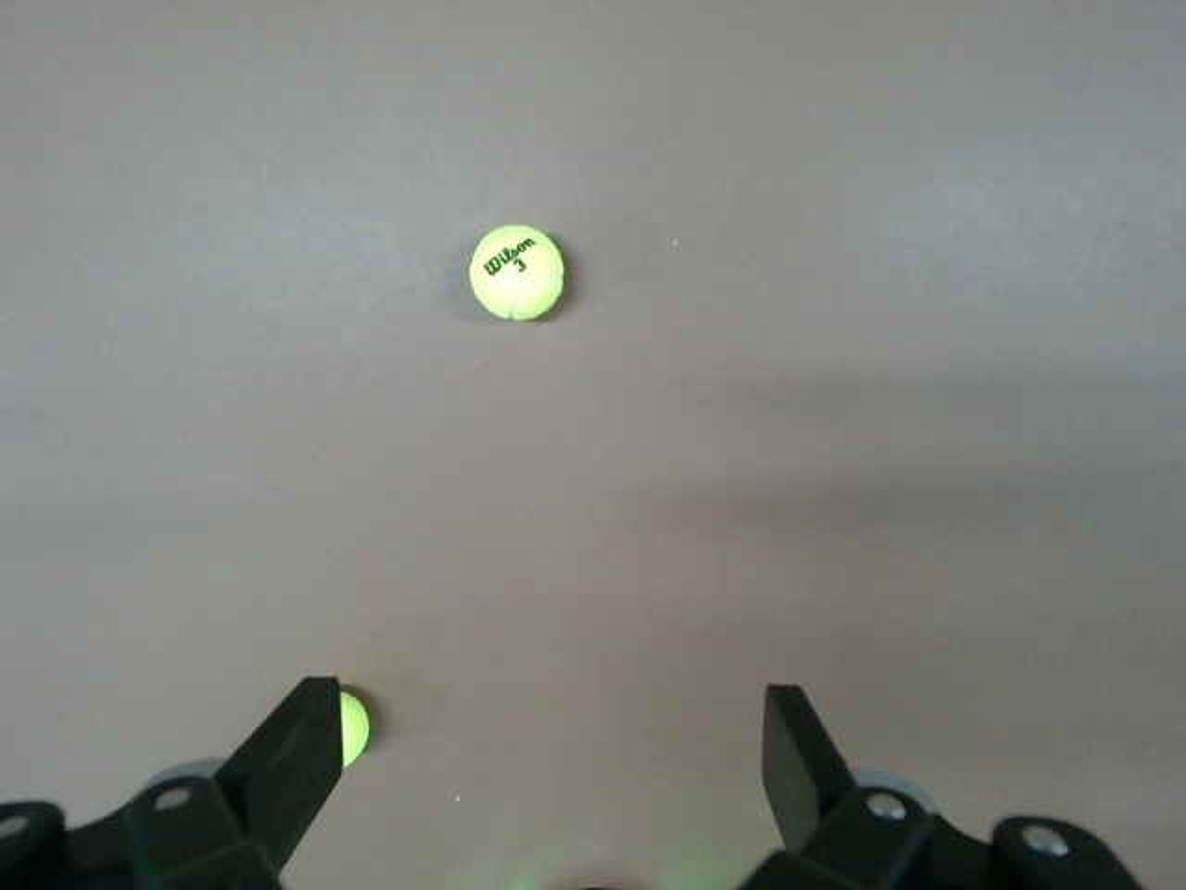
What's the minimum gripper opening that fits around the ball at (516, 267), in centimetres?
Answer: 6.6 centimetres
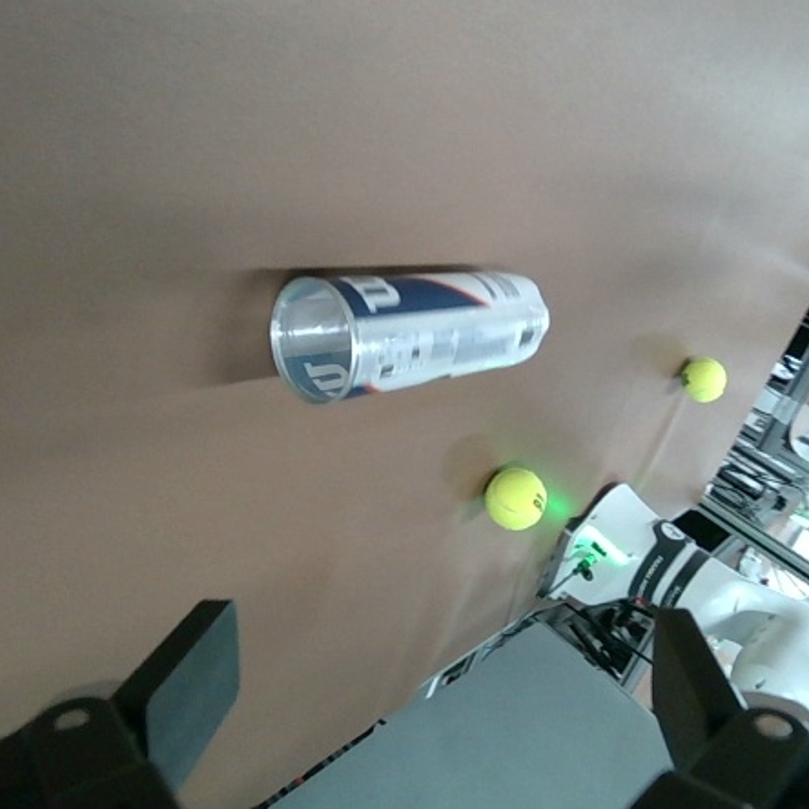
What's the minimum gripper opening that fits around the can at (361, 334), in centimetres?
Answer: 6.9 centimetres
